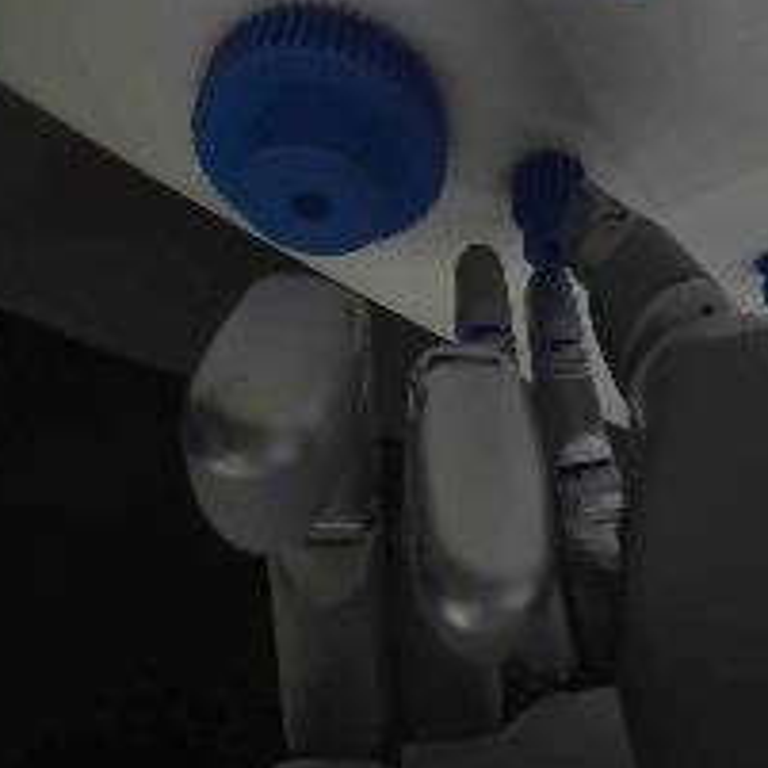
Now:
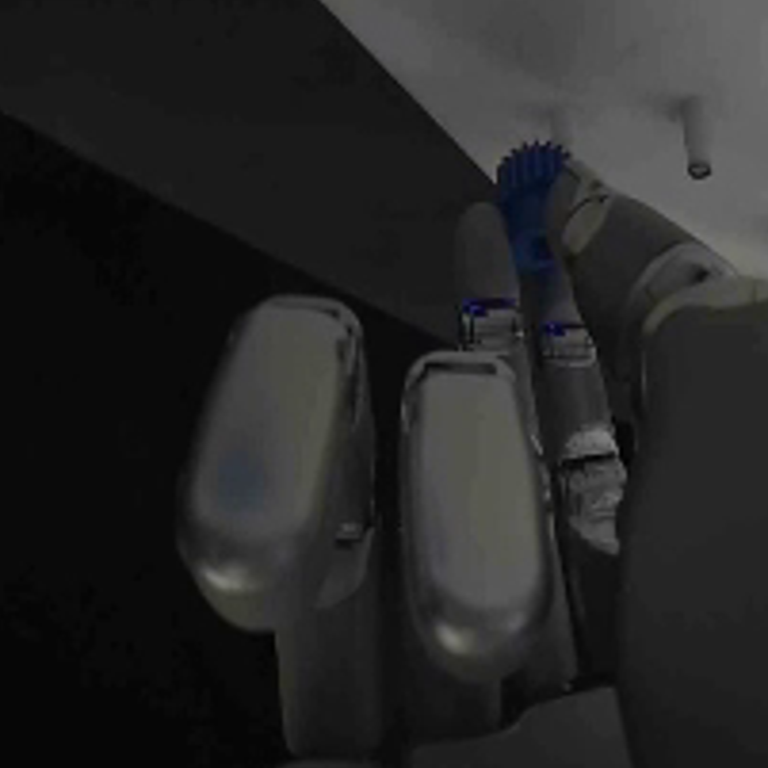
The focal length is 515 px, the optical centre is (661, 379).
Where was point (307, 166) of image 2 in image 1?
[396, 385]
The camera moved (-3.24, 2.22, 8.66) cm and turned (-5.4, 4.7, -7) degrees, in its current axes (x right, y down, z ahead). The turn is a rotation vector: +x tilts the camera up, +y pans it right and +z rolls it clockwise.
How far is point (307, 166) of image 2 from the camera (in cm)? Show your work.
Same point in image 1: (396, 385)
Lens distortion: too large to triangulate
Estimated depth ~ 15.4 cm
